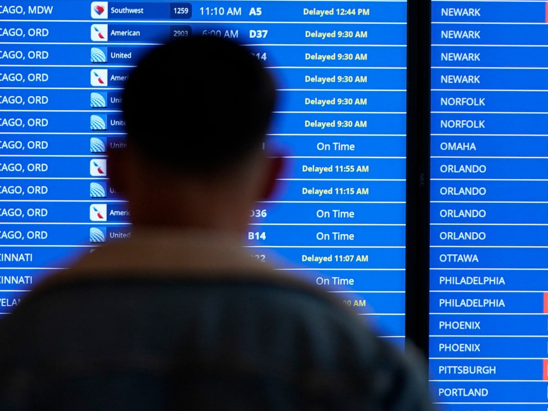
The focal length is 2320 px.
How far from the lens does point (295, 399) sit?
2.20m

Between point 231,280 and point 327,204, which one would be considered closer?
point 231,280

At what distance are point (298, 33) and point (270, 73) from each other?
8.67 ft

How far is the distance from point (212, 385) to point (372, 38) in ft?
9.75

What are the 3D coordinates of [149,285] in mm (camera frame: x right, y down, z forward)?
(-119, 77, 2215)

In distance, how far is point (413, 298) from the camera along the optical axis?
16.6 ft

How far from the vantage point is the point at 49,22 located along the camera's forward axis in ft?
16.5

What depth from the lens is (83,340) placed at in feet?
7.20

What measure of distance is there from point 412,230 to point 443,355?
0.28 m

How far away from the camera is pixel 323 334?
2221 millimetres

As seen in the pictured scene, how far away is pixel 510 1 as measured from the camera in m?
5.11

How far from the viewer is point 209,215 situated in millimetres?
2345

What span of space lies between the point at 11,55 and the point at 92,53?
18 centimetres

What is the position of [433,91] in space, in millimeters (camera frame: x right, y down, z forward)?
(347, -249, 5079)

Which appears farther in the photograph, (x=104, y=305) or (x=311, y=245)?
(x=311, y=245)

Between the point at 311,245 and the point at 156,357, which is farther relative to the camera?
the point at 311,245

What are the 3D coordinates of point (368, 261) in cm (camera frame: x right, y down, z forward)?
(21, 12, 506)

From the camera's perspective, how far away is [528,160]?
5118 mm

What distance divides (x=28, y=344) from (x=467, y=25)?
3.01 metres

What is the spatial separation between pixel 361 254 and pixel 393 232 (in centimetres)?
8

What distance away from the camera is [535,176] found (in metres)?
5.12
